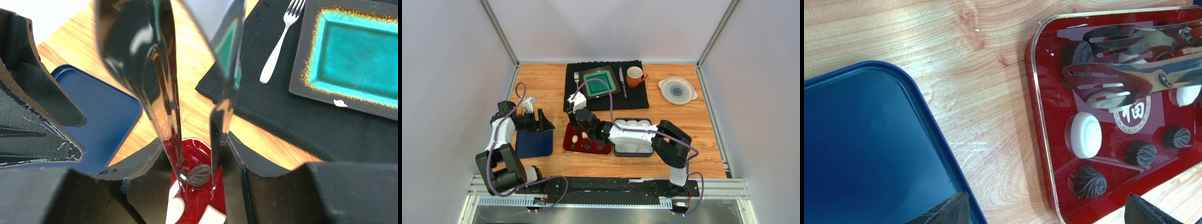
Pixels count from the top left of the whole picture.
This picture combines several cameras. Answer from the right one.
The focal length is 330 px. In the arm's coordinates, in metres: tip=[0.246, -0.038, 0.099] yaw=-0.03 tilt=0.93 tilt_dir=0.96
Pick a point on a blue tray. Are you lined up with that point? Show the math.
Blue tray: pixel (833, 182)
Going straight down, the gripper lands at: (964, 173)
Gap right in the picture ≈ -0.077 m
Gap up in the picture ≈ 0.004 m
Picture right, in the arm's axes = (cos(yaw), sin(yaw)) = (cos(-0.03), sin(-0.03)) = (1.000, -0.030)
Picture up, in the arm's axes = (-sin(yaw), cos(yaw)) = (0.030, 1.000)
Move = gap right × picture right + gap up × picture up = -0.077 × (1.000, -0.030) + 0.004 × (0.030, 1.000) = (-0.077, 0.006) m
Target = tip + move = (0.246, -0.038) + (-0.077, 0.006) = (0.169, -0.032) m
Distance to move = √((-0.077)² + 0.006²) = 0.077 m
Lined up (within 0.02 m)? 0.077 ≥ 0.02, so no
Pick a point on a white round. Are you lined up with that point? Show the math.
White round: pixel (1085, 135)
Going straight down, the gripper lands at: (964, 173)
Gap right in the picture ≈ 0.099 m
Gap up in the picture ≈ 0.024 m
Picture right, in the arm's axes = (cos(yaw), sin(yaw)) = (cos(-0.03), sin(-0.03)) = (1.000, -0.030)
Picture up, in the arm's axes = (-sin(yaw), cos(yaw)) = (0.030, 1.000)
Move = gap right × picture right + gap up × picture up = 0.099 × (1.000, -0.030) + 0.024 × (0.030, 1.000) = (0.100, 0.021) m
Target = tip + move = (0.246, -0.038) + (0.100, 0.021) = (0.346, -0.017) m
Distance to move = √(0.100² + 0.021²) = 0.102 m
Lined up (within 0.02 m)? 0.102 ≥ 0.02, so no
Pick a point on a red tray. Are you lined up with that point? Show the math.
Red tray: pixel (1045, 139)
Going straight down, the gripper lands at: (964, 173)
Gap right in the picture ≈ 0.055 m
Gap up in the picture ≈ 0.023 m
Picture right, in the arm's axes = (cos(yaw), sin(yaw)) = (cos(-0.03), sin(-0.03)) = (1.000, -0.030)
Picture up, in the arm's axes = (-sin(yaw), cos(yaw)) = (0.030, 1.000)
Move = gap right × picture right + gap up × picture up = 0.055 × (1.000, -0.030) + 0.023 × (0.030, 1.000) = (0.056, 0.021) m
Target = tip + move = (0.246, -0.038) + (0.056, 0.021) = (0.302, -0.017) m
Distance to move = √(0.056² + 0.021²) = 0.060 m
Lined up (within 0.02 m)? 0.060 ≥ 0.02, so no
